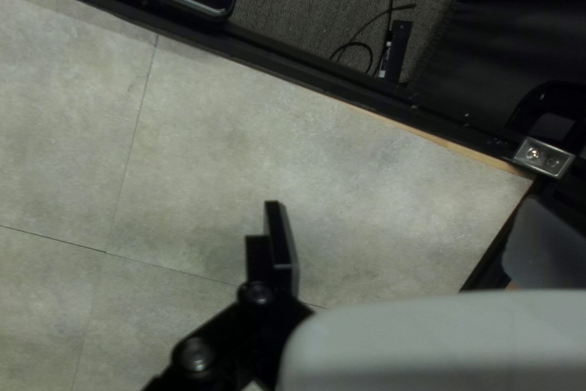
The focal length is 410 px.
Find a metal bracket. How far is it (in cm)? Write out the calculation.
Position in the image: (542, 157)
Endpoints: (537, 172), (549, 144)
Span in the image = √((549 − 537)² + (172 − 144)²) = 30 px
Real span ≈ 2.1 cm
Distance from the camera = focal length × real span / span in the image = 410 × 2.1 / 30 = 28.7 cm
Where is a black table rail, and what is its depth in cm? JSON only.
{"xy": [330, 84], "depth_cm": 27.7}
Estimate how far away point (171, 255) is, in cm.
32.6
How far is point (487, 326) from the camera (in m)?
0.07
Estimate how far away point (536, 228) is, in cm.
13.9
